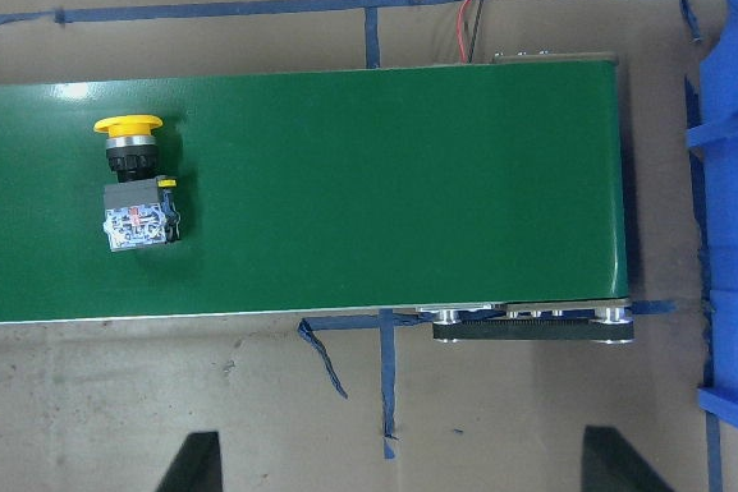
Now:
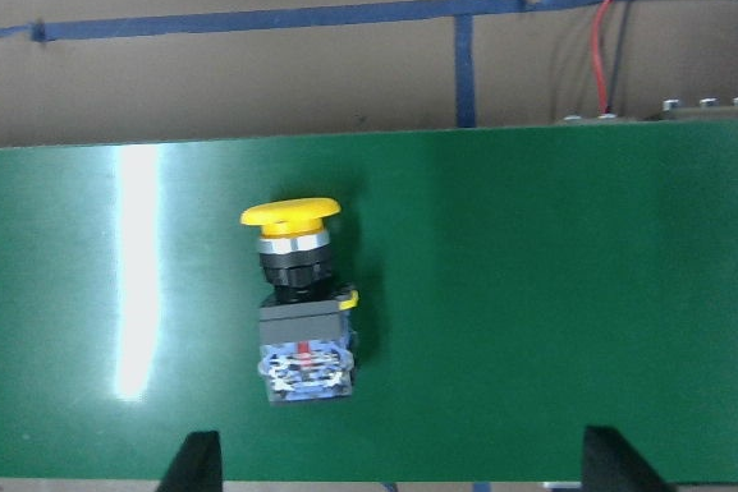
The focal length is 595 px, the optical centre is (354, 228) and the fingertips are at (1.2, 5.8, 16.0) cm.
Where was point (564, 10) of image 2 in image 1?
[441, 4]
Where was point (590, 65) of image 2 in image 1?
[457, 40]
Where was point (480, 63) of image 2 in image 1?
[382, 39]
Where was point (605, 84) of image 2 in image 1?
[466, 52]
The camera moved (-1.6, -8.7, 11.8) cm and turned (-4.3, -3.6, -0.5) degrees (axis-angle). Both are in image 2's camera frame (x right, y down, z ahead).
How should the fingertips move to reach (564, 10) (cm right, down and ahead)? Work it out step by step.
Same point in image 1: (441, 4)
Lens distortion: small
Without the rotation = (441, 4) rotated by (4.3, 3.6, 0.5) degrees = (485, -51)
Shift in x = 485 - 564 = -79 px
Pixels from centre = 485 - 354 = 131 px
Depth = (focal length * move right - pixels from centre * move ahead) / shift = (595 * (-1.6) - 131 * 11.8) / (-79) = (-952 - 1545.8) / (-79) = -2497.8 / (-79) = 31.6 cm
Right of the camera = (x - centre x) * depth / focal length = (564 - 354) * 31.6 / 595 = 11.2 cm
Down from the camera = (y - centre y) * depth / focal length = (10 - 228) * 31.6 / 595 = -11.6 cm
Offset = (right, down, depth) - fingertips = (11.2, -11.6, 31.6) - (1.2, 5.8, 16.0) = (10.0, -17.4, 15.6) cm
Between the fingers? no
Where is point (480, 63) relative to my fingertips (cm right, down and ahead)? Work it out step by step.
Same point in image 1: (382, 39)
Lens distortion: small
Without the rotation = (382, 39) rotated by (4.3, 3.6, 0.5) degrees = (423, -12)
Shift in y = -12 - 63 = -75 px
Pixels from centre = -12 - 228 = -240 px
Depth = (focal length * move down - pixels from centre * move ahead) / shift = (595 * (-8.7) - (-240) * 11.8) / (-75) = (-5176.5 - (-2832)) / (-75) = -2344.5 / (-75) = 31.3 cm
Right of the camera = (x - centre x) * depth / focal length = (480 - 354) * 31.3 / 595 = 6.6 cm
Down from the camera = (y - centre y) * depth / focal length = (63 - 228) * 31.3 / 595 = -8.7 cm
Offset = (right, down, depth) - fingertips = (6.6, -8.7, 31.3) - (1.2, 5.8, 16.0) = (5.4, -14.5, 15.3) cm
Between the fingers? no
